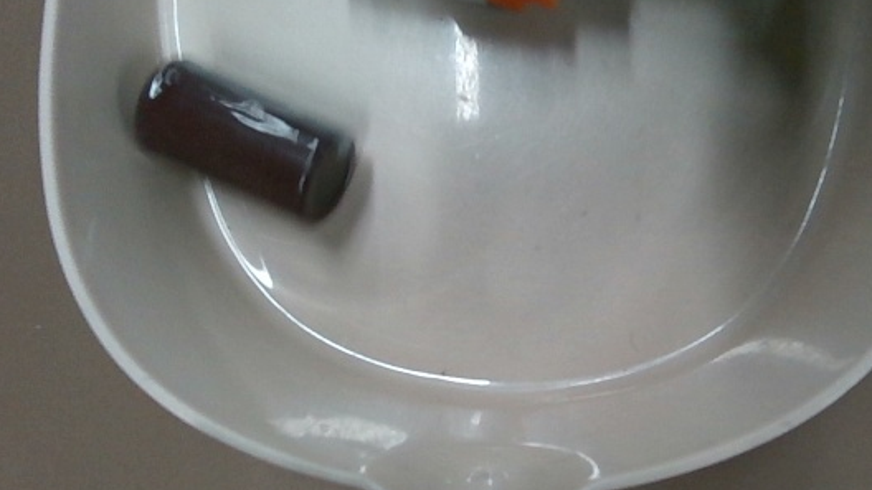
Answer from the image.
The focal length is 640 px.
If the image is revealed gradually from the bottom up, which of the dustpan at x=539, y=282 or the dark brown cylinder at x=243, y=139 appears last?
The dark brown cylinder.
Should I tell a person facing the camera to turn to their right from the dustpan at x=539, y=282 to find the dark brown cylinder at x=243, y=139?
Yes.
After a 90-degree counterclockwise rotation of the image, is the dark brown cylinder at x=243, y=139 positioned below or above the dustpan at x=539, y=282?
Below.
